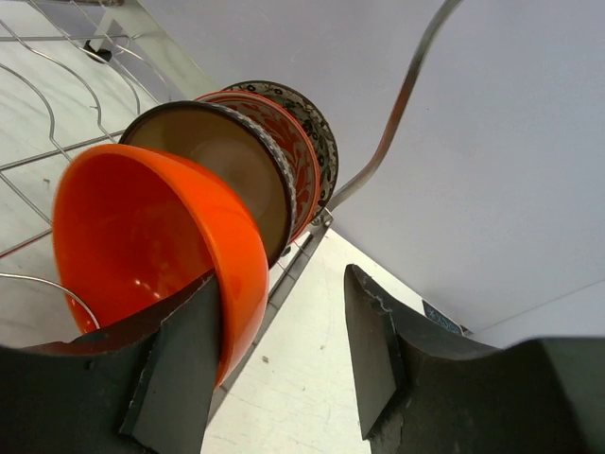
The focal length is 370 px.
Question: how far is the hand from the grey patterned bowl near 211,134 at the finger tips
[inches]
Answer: 3.9

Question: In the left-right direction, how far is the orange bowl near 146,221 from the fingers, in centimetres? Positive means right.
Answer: -7.1

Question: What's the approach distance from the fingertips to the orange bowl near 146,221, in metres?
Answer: 0.037

